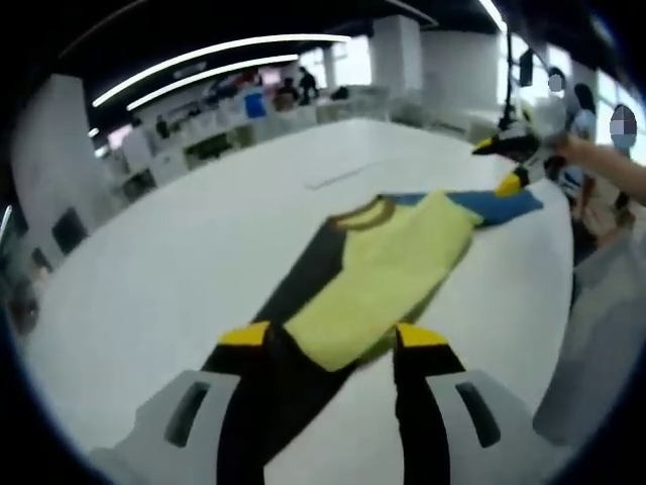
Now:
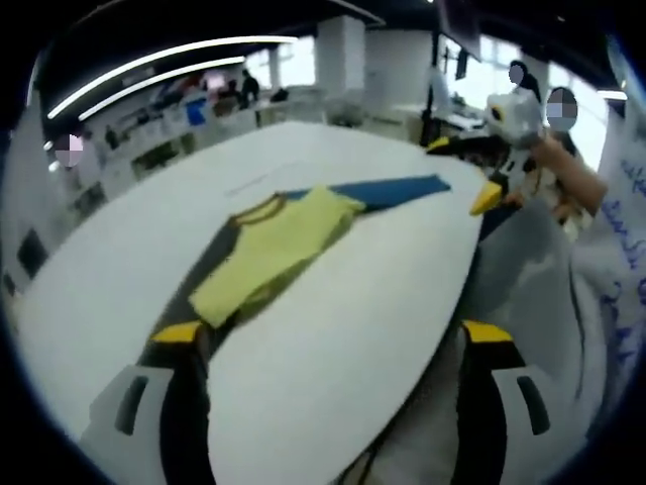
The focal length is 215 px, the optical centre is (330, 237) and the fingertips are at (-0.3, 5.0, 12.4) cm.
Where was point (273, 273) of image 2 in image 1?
[408, 298]
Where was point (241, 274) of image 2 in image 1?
[363, 293]
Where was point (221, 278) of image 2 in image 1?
[336, 297]
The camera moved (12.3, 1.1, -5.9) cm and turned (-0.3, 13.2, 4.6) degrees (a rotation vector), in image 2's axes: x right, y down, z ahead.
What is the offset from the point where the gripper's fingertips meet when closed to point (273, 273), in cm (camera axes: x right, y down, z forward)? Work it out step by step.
Same point in image 1: (408, 298)
Lens distortion: too large to triangulate
Depth ~ 29.8 cm
Right of the camera ~ -8.3 cm
Down from the camera ~ 5.2 cm
From the fingertips = (right, down, depth) - fingertips = (-8.3, 5.2, 29.8) - (-0.3, 5.0, 12.4) = (-8.0, 0.2, 17.4) cm
Between the fingers? no
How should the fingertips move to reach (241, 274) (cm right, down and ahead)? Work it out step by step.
Same point in image 1: (363, 293)
Lens distortion: too large to triangulate
Depth ~ 29.9 cm
Right of the camera ~ -13.3 cm
Down from the camera ~ 5.5 cm
From the fingertips = (right, down, depth) - fingertips = (-13.3, 5.5, 29.9) - (-0.3, 5.0, 12.4) = (-13.0, 0.5, 17.5) cm
Between the fingers? no
